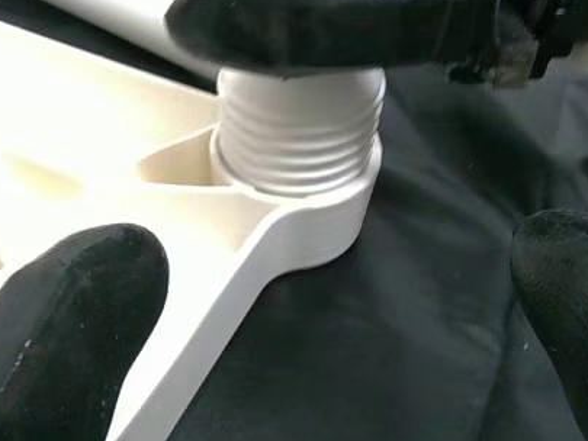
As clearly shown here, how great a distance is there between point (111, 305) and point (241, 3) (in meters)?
0.070

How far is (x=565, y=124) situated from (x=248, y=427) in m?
0.209

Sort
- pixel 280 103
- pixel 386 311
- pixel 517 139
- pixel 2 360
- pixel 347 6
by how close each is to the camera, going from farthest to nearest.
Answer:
pixel 517 139, pixel 386 311, pixel 280 103, pixel 347 6, pixel 2 360

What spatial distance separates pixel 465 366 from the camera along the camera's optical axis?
201 mm

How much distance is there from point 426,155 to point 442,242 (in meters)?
0.051

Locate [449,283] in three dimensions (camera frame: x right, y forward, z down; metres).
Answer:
(0.059, 0.225, 0.024)

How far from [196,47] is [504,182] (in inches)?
6.78

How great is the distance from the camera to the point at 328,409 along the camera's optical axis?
18.8 centimetres

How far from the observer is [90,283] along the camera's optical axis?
0.075 m

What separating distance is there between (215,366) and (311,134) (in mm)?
81

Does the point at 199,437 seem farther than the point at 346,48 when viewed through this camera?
Yes

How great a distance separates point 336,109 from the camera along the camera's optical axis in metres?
0.173

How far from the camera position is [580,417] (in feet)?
0.263

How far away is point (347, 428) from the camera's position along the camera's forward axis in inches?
7.25

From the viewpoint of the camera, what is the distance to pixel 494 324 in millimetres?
214

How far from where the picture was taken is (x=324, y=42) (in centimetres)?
11.9

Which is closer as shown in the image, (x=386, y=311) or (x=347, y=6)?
(x=347, y=6)

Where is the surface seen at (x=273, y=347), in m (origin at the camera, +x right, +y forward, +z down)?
(-0.007, 0.201, 0.043)

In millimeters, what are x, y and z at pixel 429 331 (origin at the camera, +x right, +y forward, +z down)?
(48, 210, 39)

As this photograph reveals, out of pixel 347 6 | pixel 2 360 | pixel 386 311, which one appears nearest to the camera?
pixel 2 360

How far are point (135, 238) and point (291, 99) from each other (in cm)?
8.7

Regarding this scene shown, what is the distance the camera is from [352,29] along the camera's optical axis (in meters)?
0.119

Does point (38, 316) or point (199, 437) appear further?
point (199, 437)
